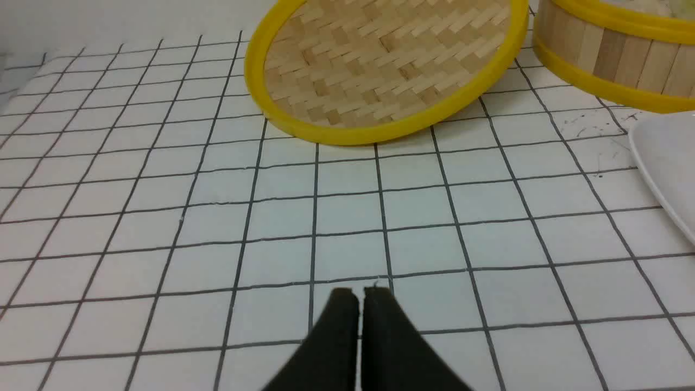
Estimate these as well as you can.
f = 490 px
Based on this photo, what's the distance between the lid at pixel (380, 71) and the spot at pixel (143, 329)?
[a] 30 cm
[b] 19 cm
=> a
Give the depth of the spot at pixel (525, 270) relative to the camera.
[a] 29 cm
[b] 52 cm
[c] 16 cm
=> a
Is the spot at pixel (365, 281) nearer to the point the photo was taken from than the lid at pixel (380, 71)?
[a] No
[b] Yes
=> b
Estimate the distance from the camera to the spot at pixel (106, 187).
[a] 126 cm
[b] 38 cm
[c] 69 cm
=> b
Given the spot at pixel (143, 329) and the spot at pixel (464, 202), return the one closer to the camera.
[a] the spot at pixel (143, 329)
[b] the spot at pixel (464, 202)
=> a
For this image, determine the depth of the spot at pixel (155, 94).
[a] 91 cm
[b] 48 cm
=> b
